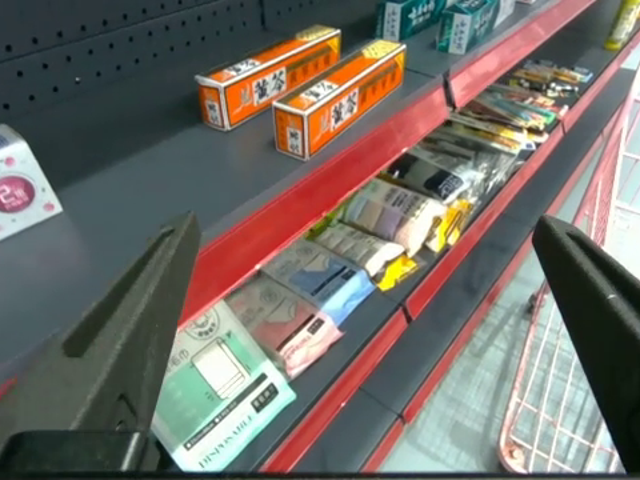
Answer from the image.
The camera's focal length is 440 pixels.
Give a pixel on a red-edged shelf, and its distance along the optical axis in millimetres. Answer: (352,174), 401 mm
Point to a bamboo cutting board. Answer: no bamboo cutting board in this image
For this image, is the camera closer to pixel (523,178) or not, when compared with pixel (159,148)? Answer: no
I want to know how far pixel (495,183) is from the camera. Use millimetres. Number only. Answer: 1023
